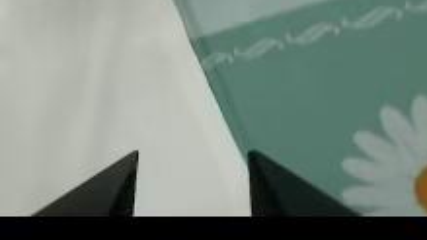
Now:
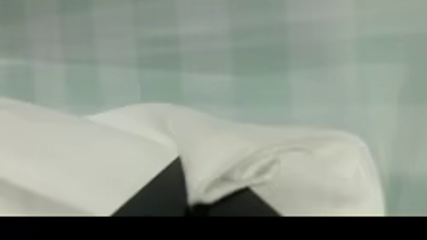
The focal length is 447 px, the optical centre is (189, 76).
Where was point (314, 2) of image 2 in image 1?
out of view
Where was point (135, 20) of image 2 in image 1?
out of view
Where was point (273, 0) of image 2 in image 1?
out of view
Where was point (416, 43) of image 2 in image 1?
out of view
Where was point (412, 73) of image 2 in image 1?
out of view
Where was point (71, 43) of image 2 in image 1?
out of view
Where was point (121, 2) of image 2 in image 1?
out of view
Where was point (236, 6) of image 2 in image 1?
out of view
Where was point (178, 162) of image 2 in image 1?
on the gripper
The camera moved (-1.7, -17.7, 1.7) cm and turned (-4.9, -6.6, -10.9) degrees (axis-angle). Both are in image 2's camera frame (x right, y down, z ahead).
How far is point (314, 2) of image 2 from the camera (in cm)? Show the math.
Match in image 1: out of view, so can't triangulate
Depth by eye ≈ 26.6 cm
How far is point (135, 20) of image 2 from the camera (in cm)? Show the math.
Match in image 1: out of view, so can't triangulate
Depth by eye ≈ 33.8 cm
